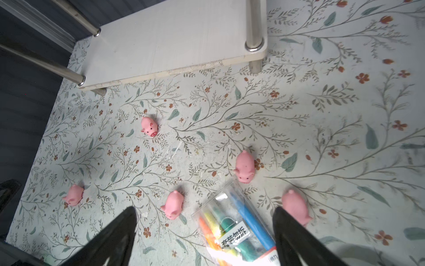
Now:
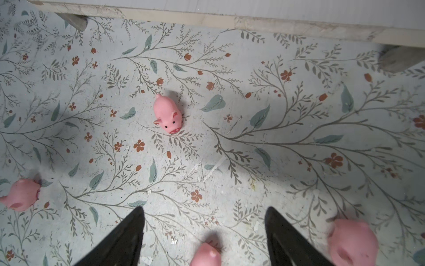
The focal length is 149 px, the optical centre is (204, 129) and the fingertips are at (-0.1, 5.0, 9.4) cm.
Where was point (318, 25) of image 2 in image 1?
[198, 65]
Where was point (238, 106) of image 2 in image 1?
[185, 112]
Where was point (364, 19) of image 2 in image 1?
[214, 58]
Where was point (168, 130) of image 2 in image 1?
[150, 134]
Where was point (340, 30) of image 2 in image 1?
[208, 65]
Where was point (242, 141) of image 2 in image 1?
[189, 130]
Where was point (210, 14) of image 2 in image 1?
[156, 72]
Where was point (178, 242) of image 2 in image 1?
[161, 198]
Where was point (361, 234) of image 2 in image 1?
[243, 156]
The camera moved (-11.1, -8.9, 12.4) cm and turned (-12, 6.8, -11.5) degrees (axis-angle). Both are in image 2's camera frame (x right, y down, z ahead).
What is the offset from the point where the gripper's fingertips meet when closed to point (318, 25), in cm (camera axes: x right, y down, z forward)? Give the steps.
Match in image 1: (198, 65)
Lens distortion: small
With the camera's turn undone = (198, 65) rotated by (12, -6.8, 11.5) degrees = (196, 21)
Disparity in x = 196 - 318 = -122 px
Pixels from centre = 196 - 204 = -8 px
Depth = (focal length · move right - pixels from centre · move ahead) / disparity = (149 · (-11.1) - (-8) · 12.4) / (-122) = (-1653.9 - (-99.2)) / (-122) = -1554.7 / (-122) = 12.7 cm
Right of the camera ≈ 9.7 cm
Down from the camera ≈ -8.3 cm
Offset = (right, down, depth) - fingertips = (9.7, -8.3, 12.7) - (-0.1, 5.0, 9.4) = (9.8, -13.3, 3.3) cm
Between the fingers? no
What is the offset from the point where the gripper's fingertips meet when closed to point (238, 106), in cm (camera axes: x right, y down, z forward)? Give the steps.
Match in image 1: (185, 112)
Lens distortion: small
With the camera's turn undone = (185, 112) rotated by (12, -6.8, 11.5) degrees = (173, 73)
Disparity in x = 173 - 238 = -65 px
Pixels from centre = 173 - 204 = -31 px
Depth = (focal length · move right - pixels from centre · move ahead) / disparity = (149 · (-11.1) - (-31) · 12.4) / (-65) = (-1653.9 - (-384.4)) / (-65) = -1269.5 / (-65) = 19.5 cm
Right of the camera ≈ 4.3 cm
Down from the camera ≈ -2.8 cm
Offset = (right, down, depth) - fingertips = (4.3, -2.8, 19.5) - (-0.1, 5.0, 9.4) = (4.4, -7.8, 10.1) cm
Between the fingers? no
